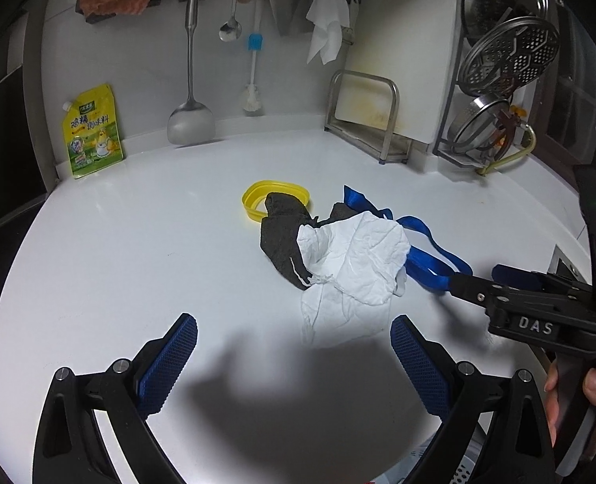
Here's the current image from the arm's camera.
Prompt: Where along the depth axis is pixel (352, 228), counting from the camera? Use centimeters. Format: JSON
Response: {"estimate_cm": 19.3}

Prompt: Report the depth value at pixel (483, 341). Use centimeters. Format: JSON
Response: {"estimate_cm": 16.5}

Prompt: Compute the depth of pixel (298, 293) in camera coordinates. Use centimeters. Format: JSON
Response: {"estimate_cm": 19.7}

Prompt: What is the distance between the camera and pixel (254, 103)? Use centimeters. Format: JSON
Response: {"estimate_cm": 46.3}

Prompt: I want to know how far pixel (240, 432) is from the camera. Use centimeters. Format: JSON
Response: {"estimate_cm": 11.0}

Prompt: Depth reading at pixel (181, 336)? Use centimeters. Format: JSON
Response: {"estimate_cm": 9.1}

